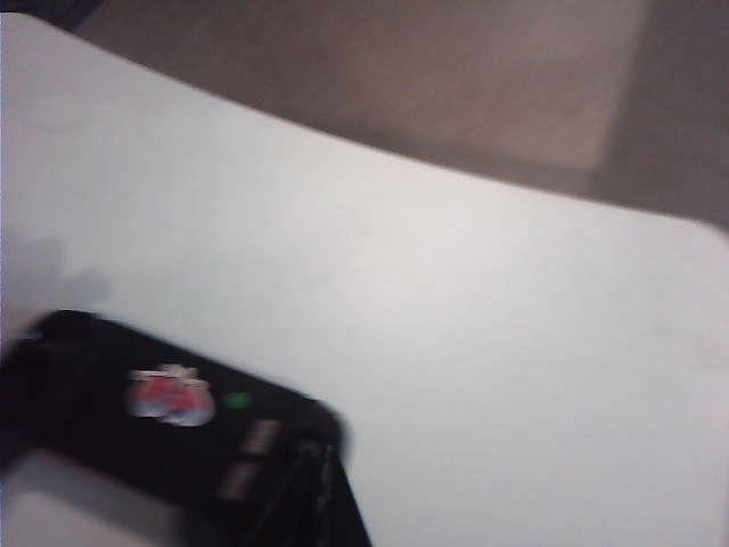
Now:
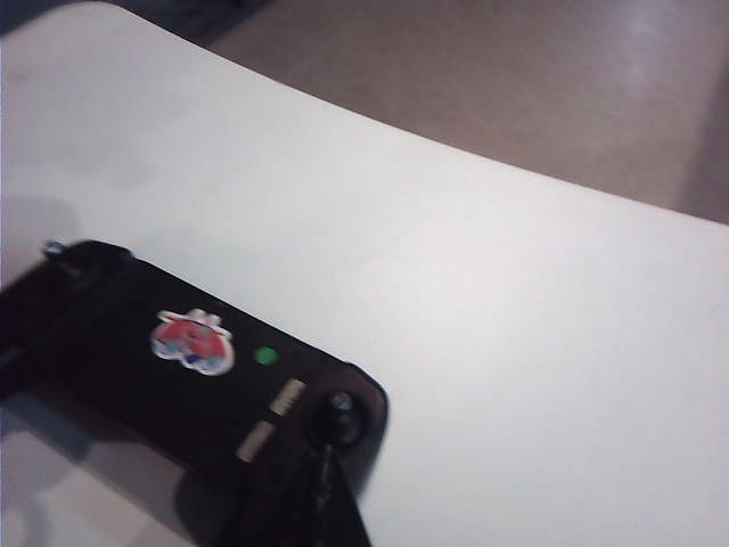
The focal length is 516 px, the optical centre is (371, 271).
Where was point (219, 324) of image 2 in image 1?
[196, 375]
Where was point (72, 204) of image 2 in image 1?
[23, 257]
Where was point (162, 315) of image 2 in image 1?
[136, 374]
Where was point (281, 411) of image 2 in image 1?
[262, 450]
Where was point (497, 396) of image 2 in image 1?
[441, 399]
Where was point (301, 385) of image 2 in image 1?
[276, 424]
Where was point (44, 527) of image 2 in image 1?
out of view
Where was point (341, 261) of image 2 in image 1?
[294, 287]
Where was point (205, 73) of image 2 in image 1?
[129, 88]
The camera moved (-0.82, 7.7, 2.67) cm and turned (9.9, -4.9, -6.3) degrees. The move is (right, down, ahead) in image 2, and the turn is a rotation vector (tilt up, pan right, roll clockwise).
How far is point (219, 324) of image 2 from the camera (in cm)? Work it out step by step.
Match in image 1: (196, 375)
Lens distortion: small
With the camera's turn undone = (196, 375) rotated by (-9.9, 4.9, 6.3) degrees = (221, 449)
Shift in y = 449 - 324 = 125 px
Pixels from centre = 449 - 271 = 178 px
Depth = (focal length · move down - pixels from centre · move ahead) / shift = (516 · 7.7 - 178 · 2.67) / 125 = (3973.2 - 475.26) / 125 = 3497.94 / 125 = 28.0 cm
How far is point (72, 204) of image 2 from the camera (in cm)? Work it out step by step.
Match in image 1: (23, 257)
Lens distortion: small
With the camera's turn undone = (23, 257) rotated by (-9.9, 4.9, 6.3) degrees = (81, 311)
Shift in y = 311 - 204 = 107 px
Pixels from centre = 311 - 271 = 40 px
Depth = (focal length · move down - pixels from centre · move ahead) / shift = (516 · 7.7 - 40 · 2.67) / 107 = (3973.2 - 106.8) / 107 = 3866.4 / 107 = 36.1 cm
